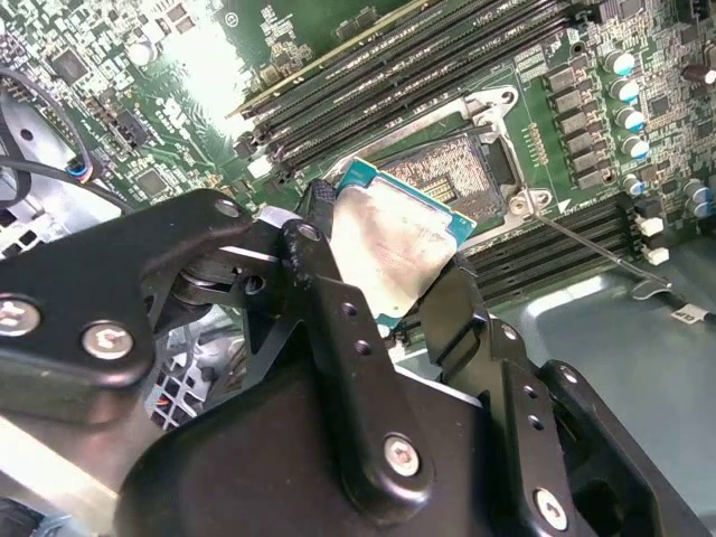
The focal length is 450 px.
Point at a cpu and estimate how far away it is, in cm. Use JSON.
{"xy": [394, 250], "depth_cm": 14.3}
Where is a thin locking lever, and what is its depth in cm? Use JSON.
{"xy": [619, 260], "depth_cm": 23.7}
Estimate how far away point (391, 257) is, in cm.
14.4
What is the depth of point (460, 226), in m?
0.141
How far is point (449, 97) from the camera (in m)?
0.194
